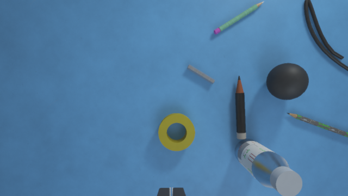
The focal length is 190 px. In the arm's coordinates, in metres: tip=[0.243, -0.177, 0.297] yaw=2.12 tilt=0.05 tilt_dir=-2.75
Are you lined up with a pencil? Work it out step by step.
Pencil: at (319, 124)
Spot straight below the gripper: (169, 130)
Gap right in the image ≈ 0.251 m
Gap up in the image ≈ 0.007 m
Image right, in the arm's axes = (cos(yaw), sin(yaw)) = (cos(2.12), sin(2.12)) = (-0.522, 0.853)
Image up, in the arm's axes = (-sin(yaw), cos(yaw)) = (-0.853, -0.522)
Move = gap right × image right + gap up × image up = 0.251 × (-0.522, 0.853) + 0.007 × (-0.853, -0.522) = (-0.137, 0.210) m
Target = tip + move = (0.243, -0.177) + (-0.137, 0.210) = (0.106, 0.033) m
Length of the move = √((-0.137)² + 0.210²) = 0.251 m
Lined up (within 0.02 m)? 0.251 ≥ 0.02, so no
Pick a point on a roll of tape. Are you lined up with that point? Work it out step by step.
Roll of tape: at (181, 141)
Spot straight below the gripper: (169, 130)
Gap right in the image ≈ 0.018 m
Gap up in the image ≈ -0.015 m
Image right, in the arm's axes = (cos(yaw), sin(yaw)) = (cos(2.12), sin(2.12)) = (-0.522, 0.853)
Image up, in the arm's axes = (-sin(yaw), cos(yaw)) = (-0.853, -0.522)
Move = gap right × image right + gap up × image up = 0.018 × (-0.522, 0.853) + (-0.015) × (-0.853, -0.522) = (0.003, 0.023) m
Target = tip + move = (0.243, -0.177) + (0.003, 0.023) = (0.246, -0.154) m
Length of the move = √(0.003² + 0.023²) = 0.023 m
Lined up (within 0.02 m)? 0.023 ≥ 0.02, so no
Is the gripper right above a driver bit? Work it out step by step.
Driver bit: at (201, 74)
Spot straight below the gripper: (169, 130)
Gap right in the image ≈ 0.051 m
Gap up in the image ≈ 0.093 m
Image right, in the arm's axes = (cos(yaw), sin(yaw)) = (cos(2.12), sin(2.12)) = (-0.522, 0.853)
Image up, in the arm's axes = (-sin(yaw), cos(yaw)) = (-0.853, -0.522)
Move = gap right × image right + gap up × image up = 0.051 × (-0.522, 0.853) + 0.093 × (-0.853, -0.522) = (-0.106, -0.005) m
Target = tip + move = (0.243, -0.177) + (-0.106, -0.005) = (0.137, -0.182) m
Length of the move = √((-0.106)² + (-0.005)²) = 0.106 m
Lined up (within 0.02 m)? 0.106 ≥ 0.02, so no
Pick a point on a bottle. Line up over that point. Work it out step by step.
Bottle: at (268, 168)
Spot straight below the gripper: (169, 130)
Gap right in the image ≈ 0.119 m
Gap up in the image ≈ -0.028 m
Image right, in the arm's axes = (cos(yaw), sin(yaw)) = (cos(2.12), sin(2.12)) = (-0.522, 0.853)
Image up, in the arm's axes = (-sin(yaw), cos(yaw)) = (-0.853, -0.522)
Move = gap right × image right + gap up × image up = 0.119 × (-0.522, 0.853) + (-0.028) × (-0.853, -0.522) = (-0.038, 0.116) m
Target = tip + move = (0.243, -0.177) + (-0.038, 0.116) = (0.205, -0.061) m
Length of the move = √((-0.038)² + 0.116²) = 0.122 m
Already lined up (within 0.02 m)? 0.122 ≥ 0.02, so no
